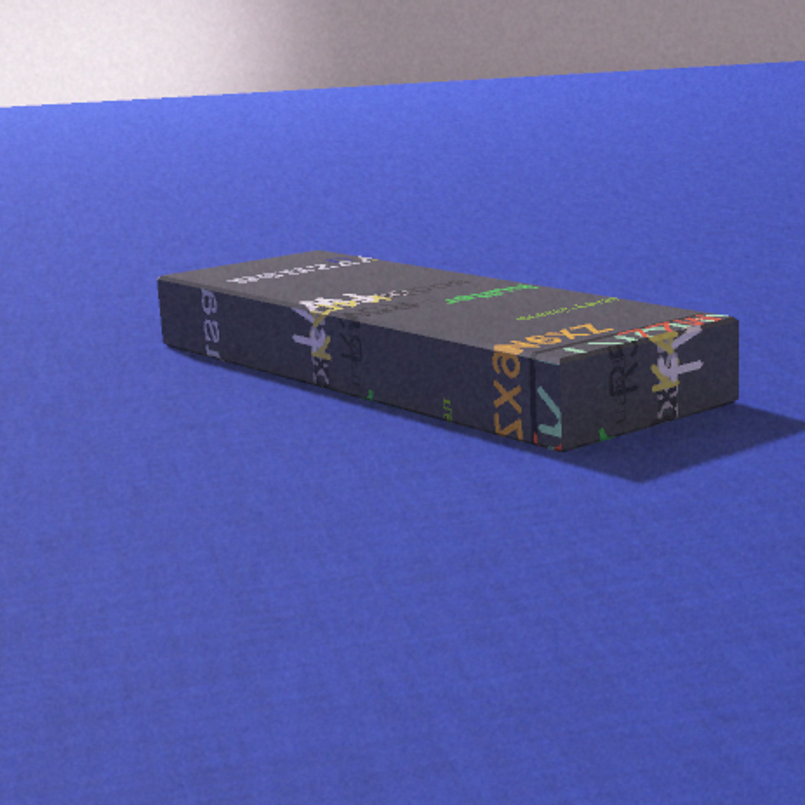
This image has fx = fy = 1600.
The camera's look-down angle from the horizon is 14°.
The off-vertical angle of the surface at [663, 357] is 0°.
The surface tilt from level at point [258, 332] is 90°.
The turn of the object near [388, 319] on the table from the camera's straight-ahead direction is 37°.
